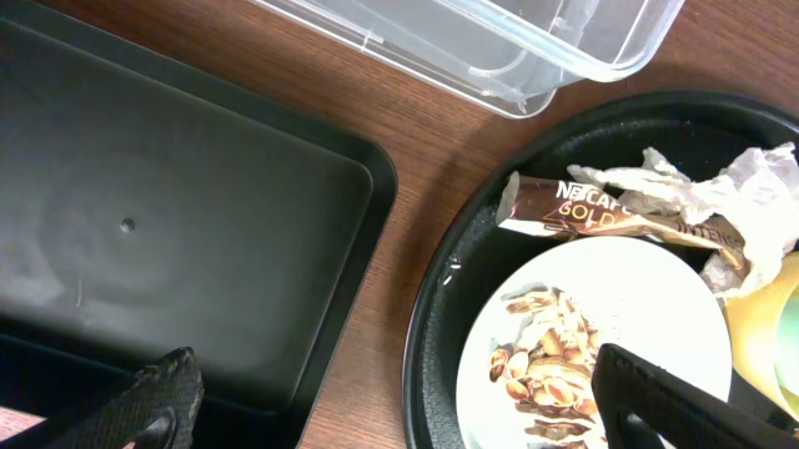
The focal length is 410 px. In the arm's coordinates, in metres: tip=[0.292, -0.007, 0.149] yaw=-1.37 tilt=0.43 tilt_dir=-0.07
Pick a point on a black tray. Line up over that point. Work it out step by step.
Black tray: at (700, 125)
Where the gripper would land: (368, 270)
Gap right in the picture ~ 0.228 m
Gap up in the picture ~ 0.097 m
Picture right, in the arm's axes = (cos(yaw), sin(yaw)) = (cos(-1.37), sin(-1.37)) = (0.199, -0.980)
Picture up, in the arm's axes = (-sin(yaw), cos(yaw)) = (0.980, 0.199)
Move = gap right * picture right + gap up * picture up = 0.228 * (0.199, -0.980) + 0.097 * (0.980, 0.199) = (0.140, -0.204) m
Target = tip + move = (0.292, -0.007) + (0.140, -0.204) = (0.432, -0.211) m
Length of the move = sqrt(0.140**2 + (-0.204)**2) = 0.247 m
Lined up to begin with (within 0.02 m)? 0.247 >= 0.02, so no
